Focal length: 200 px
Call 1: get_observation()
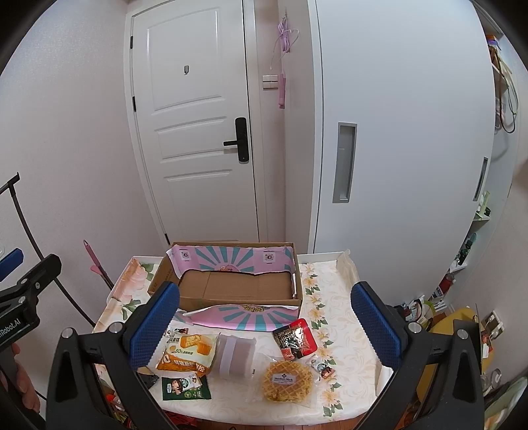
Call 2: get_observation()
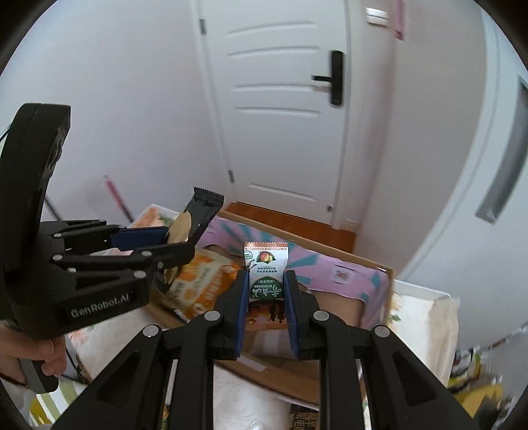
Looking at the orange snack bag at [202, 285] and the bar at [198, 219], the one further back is the orange snack bag.
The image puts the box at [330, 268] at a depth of 24.0 cm.
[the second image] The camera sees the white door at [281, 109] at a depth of 91.9 cm.
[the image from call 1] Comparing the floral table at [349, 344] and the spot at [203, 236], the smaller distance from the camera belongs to the floral table at [349, 344].
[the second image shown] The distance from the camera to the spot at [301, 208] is 135.3 cm.
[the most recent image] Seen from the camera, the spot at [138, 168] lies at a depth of 79.6 cm.
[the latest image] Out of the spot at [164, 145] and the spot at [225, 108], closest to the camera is the spot at [164, 145].
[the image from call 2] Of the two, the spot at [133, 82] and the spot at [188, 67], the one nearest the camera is the spot at [133, 82].
